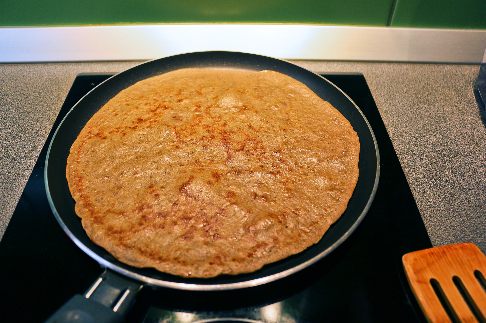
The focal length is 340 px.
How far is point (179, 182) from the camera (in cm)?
25.7
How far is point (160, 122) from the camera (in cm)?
30.4
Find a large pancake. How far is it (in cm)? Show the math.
Pixel: (212, 171)
Edge pixels: (68, 183), (357, 156)
Apparent size = √((357 − 68)² + (183 − 156)²) = 290 px
Physical size ≈ 22.6 cm
Depth = focal length × physical size / apparent size = 340 × 22.6 / 290 = 26.5 cm
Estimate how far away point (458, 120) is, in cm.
35.2
